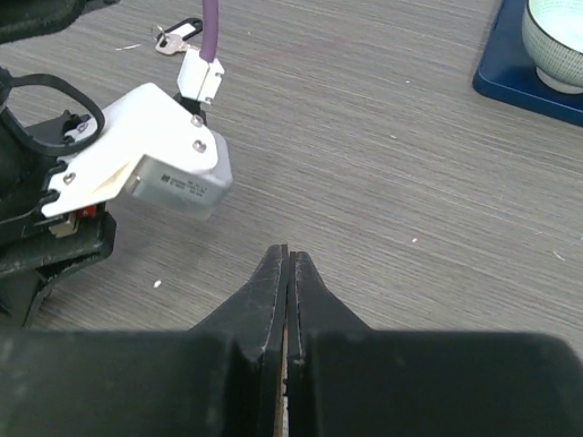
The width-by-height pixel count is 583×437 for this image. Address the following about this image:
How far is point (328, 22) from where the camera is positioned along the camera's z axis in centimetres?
41.7

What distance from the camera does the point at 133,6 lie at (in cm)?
43.4

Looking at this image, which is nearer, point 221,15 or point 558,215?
point 558,215

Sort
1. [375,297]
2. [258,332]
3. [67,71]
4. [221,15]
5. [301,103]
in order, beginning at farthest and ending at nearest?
[221,15]
[67,71]
[301,103]
[375,297]
[258,332]

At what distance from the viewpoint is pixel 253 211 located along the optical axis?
0.314 meters

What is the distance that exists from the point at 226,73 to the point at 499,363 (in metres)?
0.384

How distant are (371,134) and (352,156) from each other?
0.091 ft

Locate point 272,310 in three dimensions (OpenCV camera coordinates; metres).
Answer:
(-0.004, 0.019, 0.093)

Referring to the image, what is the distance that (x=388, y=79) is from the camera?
37.7 cm

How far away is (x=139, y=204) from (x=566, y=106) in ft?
1.096

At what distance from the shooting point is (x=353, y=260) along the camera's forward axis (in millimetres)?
293

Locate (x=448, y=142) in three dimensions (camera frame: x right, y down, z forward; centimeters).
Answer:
(12.2, -5.9, 34.1)

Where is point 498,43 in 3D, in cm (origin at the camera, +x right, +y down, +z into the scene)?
(18.8, -15.9, 39.5)

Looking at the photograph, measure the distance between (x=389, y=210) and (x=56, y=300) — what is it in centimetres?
22.9

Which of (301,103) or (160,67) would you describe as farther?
(160,67)

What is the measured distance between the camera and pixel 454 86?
372 millimetres

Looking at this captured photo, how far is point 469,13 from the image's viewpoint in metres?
0.422

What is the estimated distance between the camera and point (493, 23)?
406 mm

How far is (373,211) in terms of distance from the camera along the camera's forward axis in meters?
0.312

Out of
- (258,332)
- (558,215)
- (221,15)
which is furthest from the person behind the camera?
(221,15)

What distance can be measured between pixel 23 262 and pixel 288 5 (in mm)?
354

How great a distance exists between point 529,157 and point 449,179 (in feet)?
0.219

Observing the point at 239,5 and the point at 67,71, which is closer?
the point at 67,71
